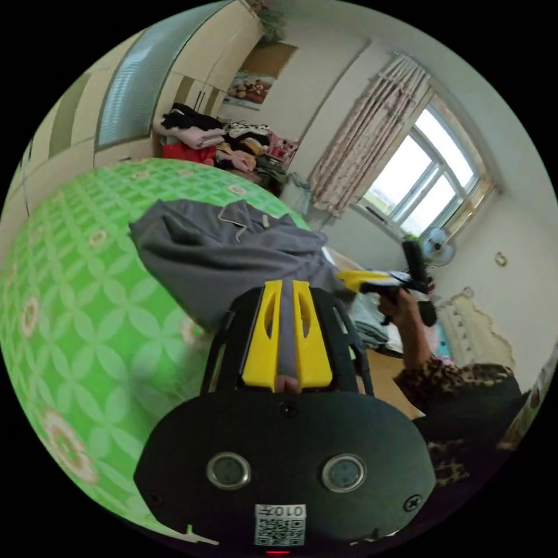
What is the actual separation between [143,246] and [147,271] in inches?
2.30

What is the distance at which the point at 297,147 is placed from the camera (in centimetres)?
164.2

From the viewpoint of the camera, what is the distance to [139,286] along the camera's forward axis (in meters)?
0.224

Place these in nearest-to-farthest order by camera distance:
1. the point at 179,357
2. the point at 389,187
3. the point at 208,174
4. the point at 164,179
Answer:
the point at 179,357 < the point at 164,179 < the point at 208,174 < the point at 389,187

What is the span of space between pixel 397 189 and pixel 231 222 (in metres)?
2.895

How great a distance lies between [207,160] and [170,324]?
4.974 feet

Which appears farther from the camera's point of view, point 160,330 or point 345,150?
point 345,150

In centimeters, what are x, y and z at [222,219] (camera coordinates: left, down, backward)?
(16.6, -19.0, -43.5)

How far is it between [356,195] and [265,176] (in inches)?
47.72

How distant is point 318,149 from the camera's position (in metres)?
1.580

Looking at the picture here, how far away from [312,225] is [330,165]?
93.1cm

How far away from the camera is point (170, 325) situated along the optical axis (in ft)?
0.719

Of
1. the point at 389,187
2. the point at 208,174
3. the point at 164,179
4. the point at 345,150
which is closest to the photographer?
the point at 164,179

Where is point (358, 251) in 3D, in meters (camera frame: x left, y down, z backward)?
(-1.341, -0.573, -2.564)

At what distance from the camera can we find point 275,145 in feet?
5.379

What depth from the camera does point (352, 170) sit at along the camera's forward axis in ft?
5.188

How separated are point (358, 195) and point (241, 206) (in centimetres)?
207.3

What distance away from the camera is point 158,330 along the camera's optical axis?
206 mm

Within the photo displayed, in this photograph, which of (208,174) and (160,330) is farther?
(208,174)

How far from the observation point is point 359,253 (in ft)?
8.510

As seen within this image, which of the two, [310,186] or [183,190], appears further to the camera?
[310,186]

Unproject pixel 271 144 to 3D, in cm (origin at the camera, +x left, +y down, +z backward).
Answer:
(10.7, -177.7, -161.1)

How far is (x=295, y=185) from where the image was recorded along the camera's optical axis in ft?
5.769
